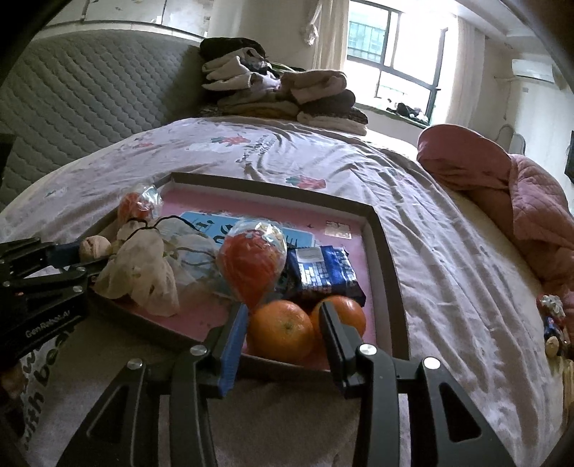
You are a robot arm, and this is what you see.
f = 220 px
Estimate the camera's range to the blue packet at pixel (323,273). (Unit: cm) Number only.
16.3
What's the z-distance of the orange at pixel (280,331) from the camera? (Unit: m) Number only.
0.109
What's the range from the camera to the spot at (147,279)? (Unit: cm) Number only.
12.0
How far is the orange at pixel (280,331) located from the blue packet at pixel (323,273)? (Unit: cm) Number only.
6.7
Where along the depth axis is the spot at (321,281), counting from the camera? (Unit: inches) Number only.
6.2
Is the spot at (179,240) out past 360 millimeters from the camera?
Nope.
